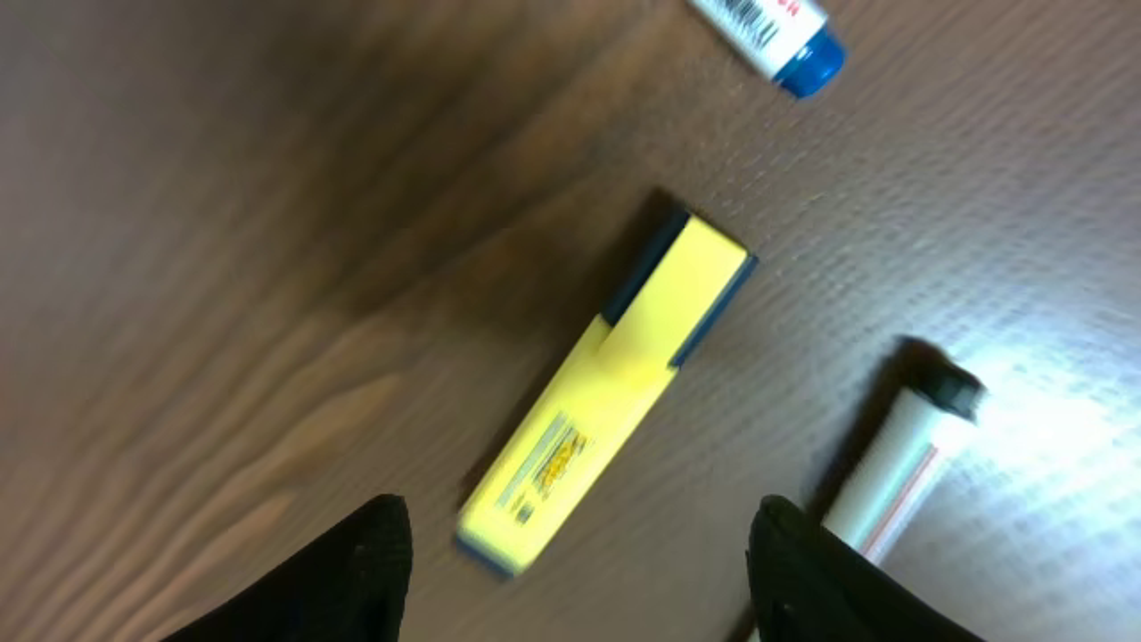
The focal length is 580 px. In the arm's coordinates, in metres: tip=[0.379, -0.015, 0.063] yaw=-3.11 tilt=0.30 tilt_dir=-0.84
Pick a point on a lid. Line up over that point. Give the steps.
Lid: at (813, 65)
Where the gripper would land: (613, 408)
Offset right in the picture ≈ 0.041 m
Offset up in the picture ≈ 0.080 m
Picture right, in the arm's axes = (cos(yaw), sin(yaw)) = (cos(-3.11), sin(-3.11)) = (-1.000, -0.032)
Picture up, in the arm's axes = (-sin(yaw), cos(yaw)) = (0.032, -1.000)
Move = offset right × picture right + offset up × picture up = 0.041 × (-1.000, -0.032) + 0.080 × (0.032, -1.000) = (-0.038, -0.081) m
New position = tip + move = (0.379, -0.015) + (-0.038, -0.081) = (0.341, -0.096) m
Length of the move = √((-0.038)² + (-0.081)²) = 0.089 m
Lined up already (within 0.02 m)? 0.089 ≥ 0.02, so no
